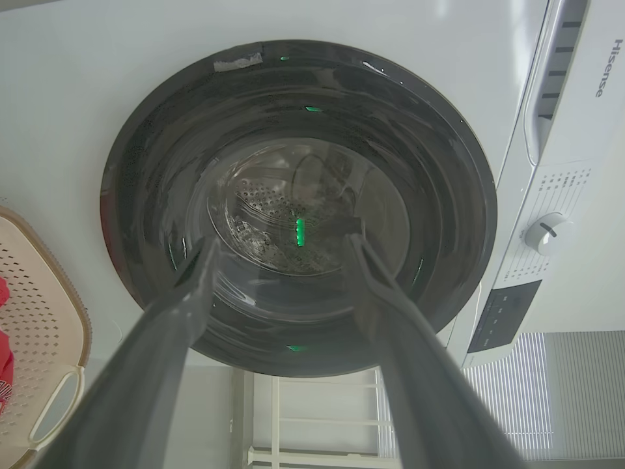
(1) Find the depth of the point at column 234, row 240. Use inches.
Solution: approx. 19.9in
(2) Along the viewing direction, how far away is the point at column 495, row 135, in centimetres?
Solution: approx. 37.3cm
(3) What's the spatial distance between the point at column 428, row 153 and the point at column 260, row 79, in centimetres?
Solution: approx. 19.3cm
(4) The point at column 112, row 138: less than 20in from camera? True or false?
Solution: true
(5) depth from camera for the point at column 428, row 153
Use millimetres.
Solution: approx. 353mm
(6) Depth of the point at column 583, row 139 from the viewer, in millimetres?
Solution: approx. 391mm
